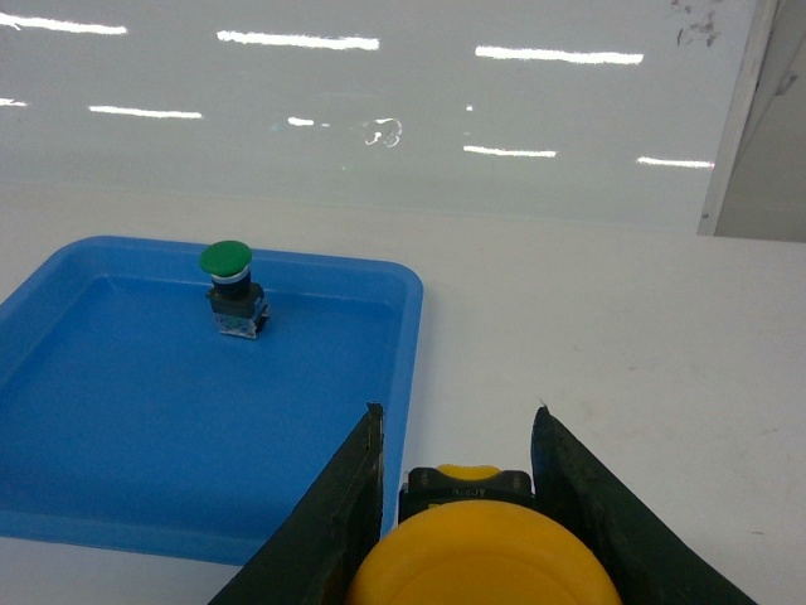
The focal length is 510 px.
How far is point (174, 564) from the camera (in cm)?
29.4
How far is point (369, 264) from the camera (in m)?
0.451
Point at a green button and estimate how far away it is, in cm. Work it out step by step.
Location: (222, 259)
Edges: (199, 259), (251, 259)
Apparent size = 251 − 199 = 52 px
Real size ≈ 3.8 cm
Distance from the camera = focal length × real size / apparent size = 510 × 3.8 / 52 = 37.3 cm
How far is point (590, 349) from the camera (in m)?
0.435
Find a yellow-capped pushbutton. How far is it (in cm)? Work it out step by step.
Location: (471, 551)
Edges: (370, 552), (591, 552)
Apparent size = 591 − 370 = 221 px
Real size ≈ 3.0 cm
Distance from the camera = focal length × real size / apparent size = 510 × 3.0 / 221 = 6.9 cm
